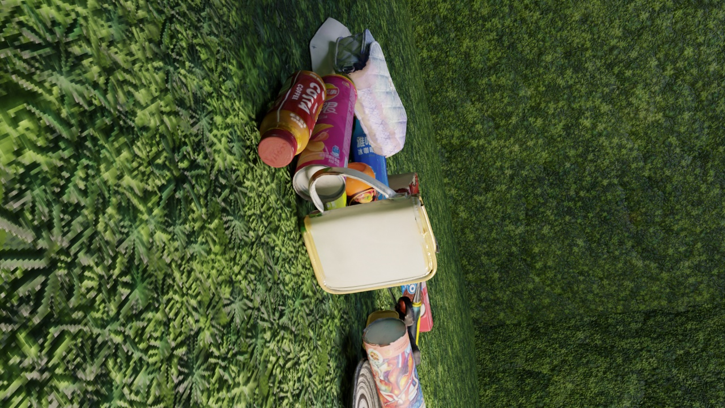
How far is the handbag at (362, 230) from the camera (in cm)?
67.6
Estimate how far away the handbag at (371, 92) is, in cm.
89.1
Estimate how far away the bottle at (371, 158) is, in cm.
99.7
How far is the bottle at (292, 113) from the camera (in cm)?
62.6
